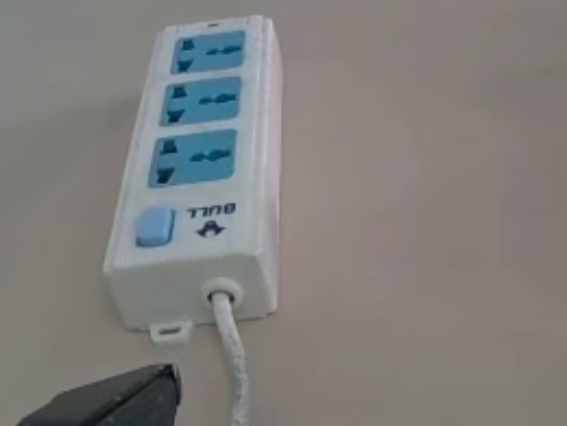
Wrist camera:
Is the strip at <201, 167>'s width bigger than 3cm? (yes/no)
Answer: Yes.
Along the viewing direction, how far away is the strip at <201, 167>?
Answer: 32.1cm.
